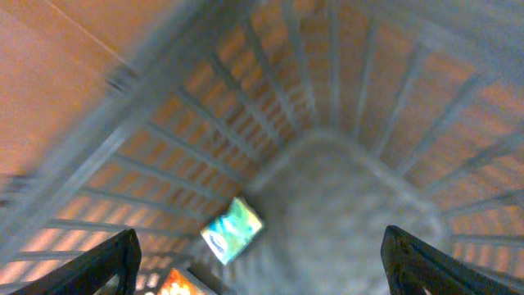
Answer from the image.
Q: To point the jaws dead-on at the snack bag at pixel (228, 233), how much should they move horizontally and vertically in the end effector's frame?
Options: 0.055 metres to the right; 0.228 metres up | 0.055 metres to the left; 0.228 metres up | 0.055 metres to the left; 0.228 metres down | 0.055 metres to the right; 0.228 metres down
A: 0.055 metres to the left; 0.228 metres down
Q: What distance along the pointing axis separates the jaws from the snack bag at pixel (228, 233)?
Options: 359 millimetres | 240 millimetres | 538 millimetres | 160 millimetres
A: 240 millimetres
